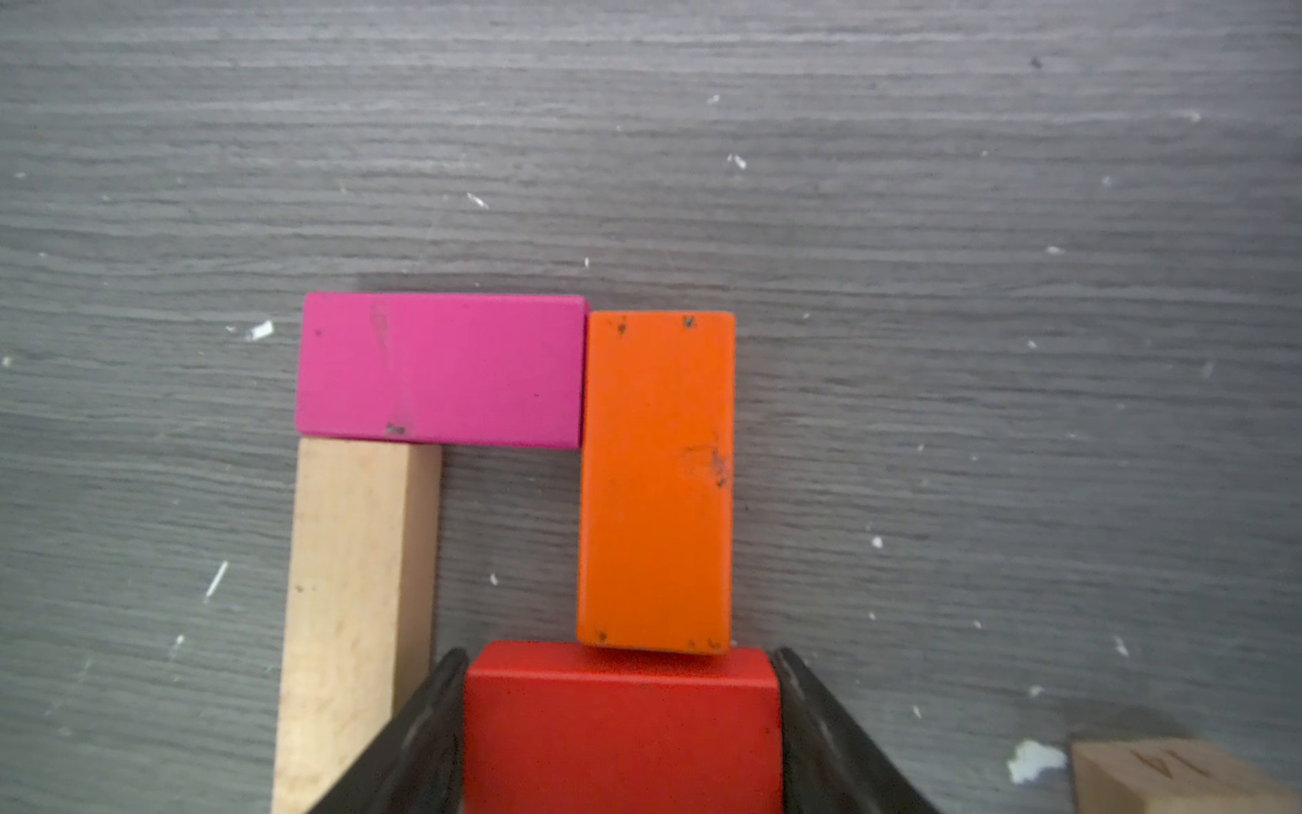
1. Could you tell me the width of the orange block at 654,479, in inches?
1.1
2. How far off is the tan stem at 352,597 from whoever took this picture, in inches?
3.5
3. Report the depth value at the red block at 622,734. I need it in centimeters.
7.9
